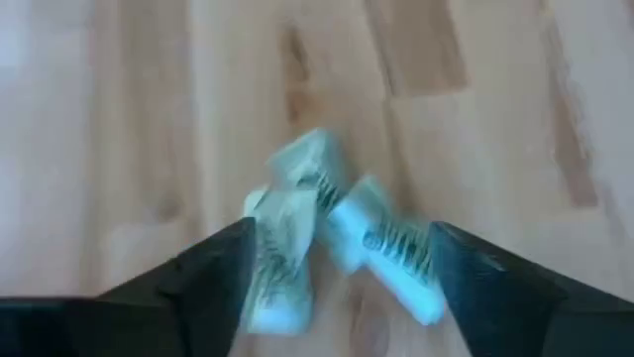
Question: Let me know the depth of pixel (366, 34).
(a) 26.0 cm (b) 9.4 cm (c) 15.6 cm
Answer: c

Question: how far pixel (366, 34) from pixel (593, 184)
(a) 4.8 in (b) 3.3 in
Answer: a

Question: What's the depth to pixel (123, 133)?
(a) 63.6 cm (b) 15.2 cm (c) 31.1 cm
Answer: b

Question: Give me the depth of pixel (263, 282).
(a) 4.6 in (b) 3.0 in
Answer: a

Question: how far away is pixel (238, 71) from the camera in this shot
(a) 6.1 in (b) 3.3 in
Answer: a

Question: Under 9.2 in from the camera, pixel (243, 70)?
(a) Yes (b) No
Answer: a

